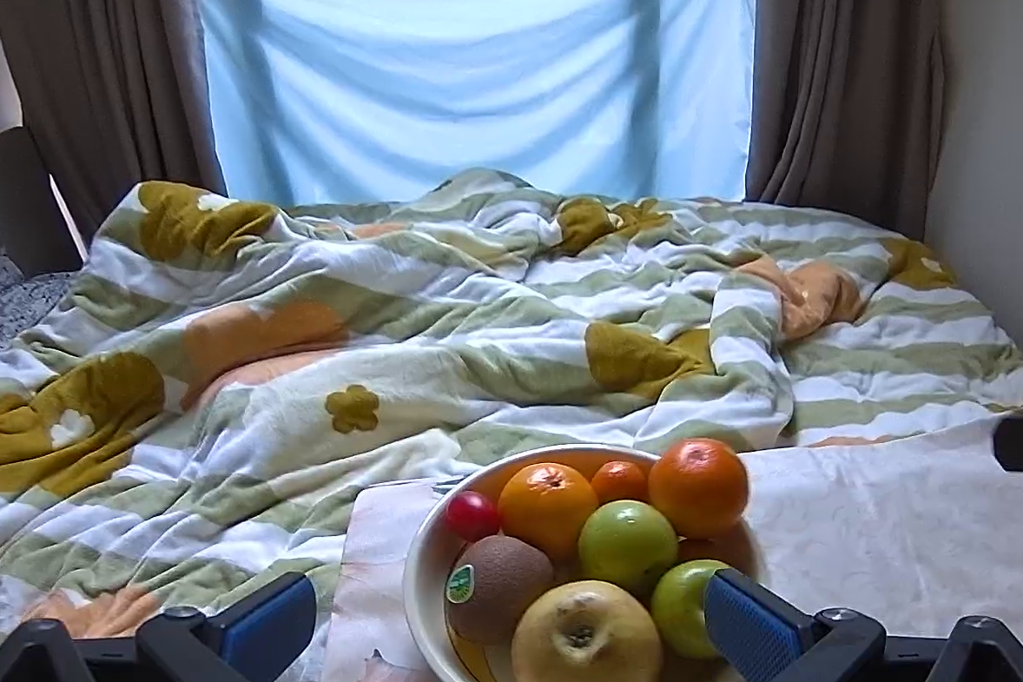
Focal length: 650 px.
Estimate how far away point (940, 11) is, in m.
0.953
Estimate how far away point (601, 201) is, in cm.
128.2
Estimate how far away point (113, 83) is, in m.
1.031
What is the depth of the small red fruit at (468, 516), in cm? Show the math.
Real size ≈ 3.0 cm
Edges: (446, 525), (496, 506)
Apparent size = √((496 - 446)² + (525 - 506)²) = 53 px
Depth = focal length · real size / apparent size = 650 · 3.0 / 53 = 36.8 cm
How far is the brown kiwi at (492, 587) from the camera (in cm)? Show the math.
Real size ≈ 5.9 cm
Edges: (458, 633), (526, 543)
Apparent size = √((526 - 458)² + (633 - 543)²) = 113 px
Depth = focal length · real size / apparent size = 650 · 5.9 / 113 = 33.9 cm
